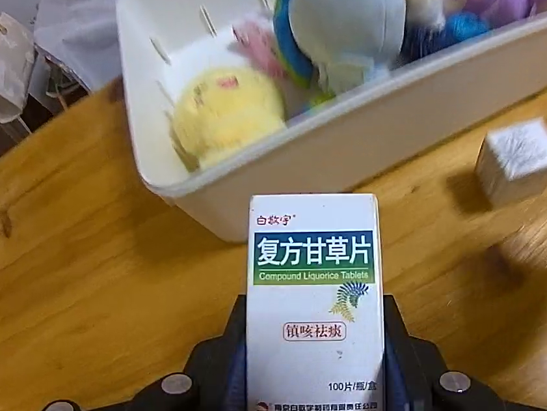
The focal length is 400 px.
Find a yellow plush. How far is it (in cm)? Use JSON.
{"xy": [233, 106], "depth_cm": 23.5}
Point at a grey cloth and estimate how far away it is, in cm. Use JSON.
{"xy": [74, 30], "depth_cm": 58.8}
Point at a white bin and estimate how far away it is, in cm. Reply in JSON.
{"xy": [435, 98], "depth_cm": 20.7}
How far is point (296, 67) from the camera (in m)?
0.27
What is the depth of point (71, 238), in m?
0.28
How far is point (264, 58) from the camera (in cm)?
30.7
